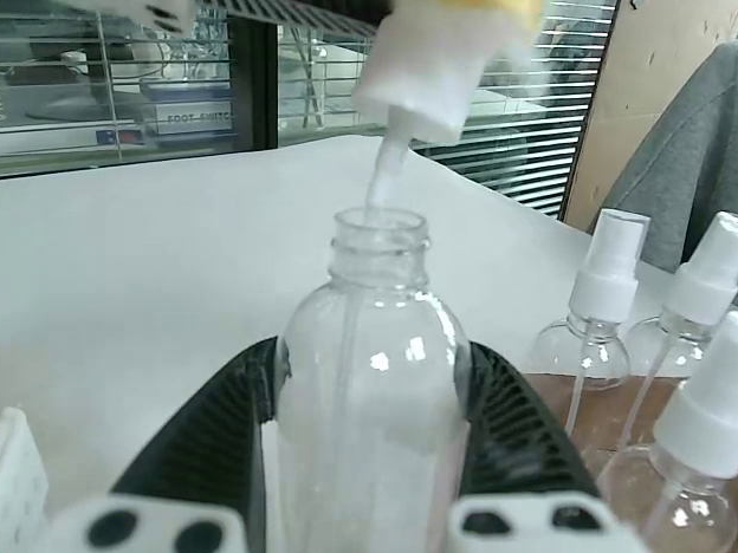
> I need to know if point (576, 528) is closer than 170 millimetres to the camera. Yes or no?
yes
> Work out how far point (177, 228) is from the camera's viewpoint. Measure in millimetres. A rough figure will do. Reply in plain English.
The camera's distance to point (177, 228) comes out to 495 millimetres.
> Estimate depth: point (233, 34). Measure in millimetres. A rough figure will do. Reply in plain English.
From the viewpoint of this photo, point (233, 34) is 718 millimetres away.
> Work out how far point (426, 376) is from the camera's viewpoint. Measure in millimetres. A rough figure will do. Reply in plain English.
The range from the camera to point (426, 376) is 113 millimetres.
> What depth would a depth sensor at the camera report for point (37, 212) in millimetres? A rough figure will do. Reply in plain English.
Seen from the camera, point (37, 212) lies at a depth of 499 millimetres.
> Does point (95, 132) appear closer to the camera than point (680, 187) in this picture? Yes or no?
no
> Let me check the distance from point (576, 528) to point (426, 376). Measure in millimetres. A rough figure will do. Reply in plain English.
Taking depth into account, point (576, 528) and point (426, 376) are 45 millimetres apart.
